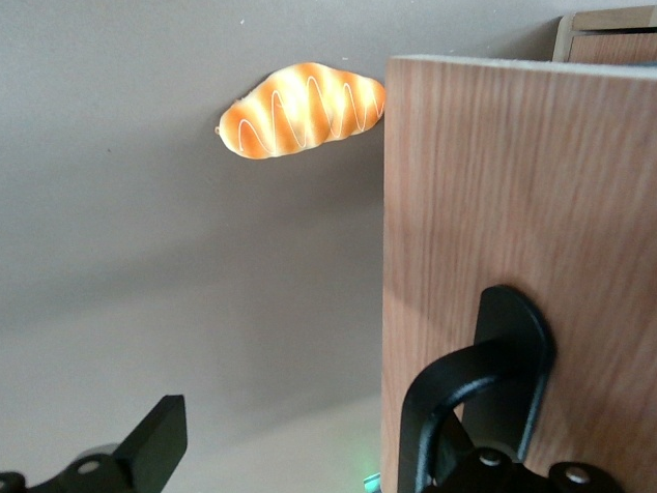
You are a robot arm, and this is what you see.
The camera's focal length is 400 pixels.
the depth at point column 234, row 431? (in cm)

Point column 234, row 431 sits about 46.2 cm away.

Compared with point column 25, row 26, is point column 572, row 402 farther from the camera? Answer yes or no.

No

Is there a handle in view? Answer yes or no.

Yes

